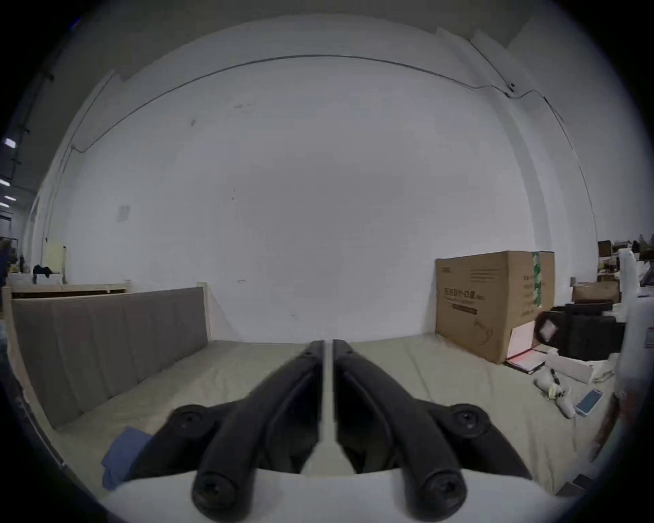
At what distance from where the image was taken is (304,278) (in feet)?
3.728

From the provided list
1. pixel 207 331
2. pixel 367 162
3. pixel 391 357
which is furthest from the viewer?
pixel 367 162

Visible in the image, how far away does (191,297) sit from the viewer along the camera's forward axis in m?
0.908

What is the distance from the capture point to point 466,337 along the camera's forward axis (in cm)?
80.6

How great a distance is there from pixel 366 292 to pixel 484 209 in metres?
1.186

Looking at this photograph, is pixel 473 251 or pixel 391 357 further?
pixel 473 251

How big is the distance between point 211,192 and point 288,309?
965mm

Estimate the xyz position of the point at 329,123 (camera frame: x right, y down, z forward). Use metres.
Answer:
(0.014, -1.027, 1.198)

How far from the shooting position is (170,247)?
1115 mm

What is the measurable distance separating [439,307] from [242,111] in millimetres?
2135

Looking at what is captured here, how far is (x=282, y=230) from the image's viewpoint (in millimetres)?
1149

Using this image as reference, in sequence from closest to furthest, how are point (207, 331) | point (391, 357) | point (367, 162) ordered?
point (391, 357), point (207, 331), point (367, 162)

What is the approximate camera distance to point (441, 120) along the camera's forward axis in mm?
1210

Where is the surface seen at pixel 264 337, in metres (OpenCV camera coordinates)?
(-0.392, 0.464, 1.105)

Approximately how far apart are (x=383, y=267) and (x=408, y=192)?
0.542m

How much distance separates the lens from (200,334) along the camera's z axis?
3.111 feet

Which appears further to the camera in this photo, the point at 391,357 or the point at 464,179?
the point at 464,179

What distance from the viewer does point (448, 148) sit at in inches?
47.20

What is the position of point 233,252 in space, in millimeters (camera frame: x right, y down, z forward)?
(-589, -61, 1131)

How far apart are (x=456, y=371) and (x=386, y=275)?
2.250 feet

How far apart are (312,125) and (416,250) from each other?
1.159 metres

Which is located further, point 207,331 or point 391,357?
point 207,331

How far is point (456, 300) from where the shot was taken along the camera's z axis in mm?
935
